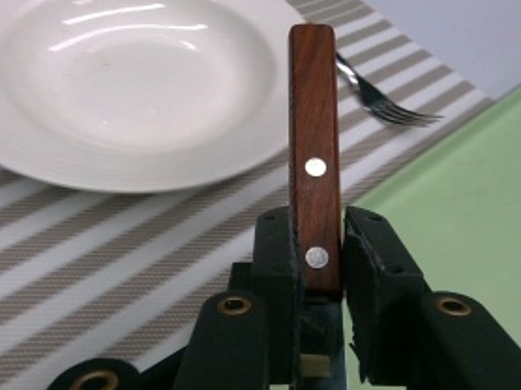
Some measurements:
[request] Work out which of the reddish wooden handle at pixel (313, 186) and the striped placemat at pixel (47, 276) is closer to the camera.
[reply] reddish wooden handle
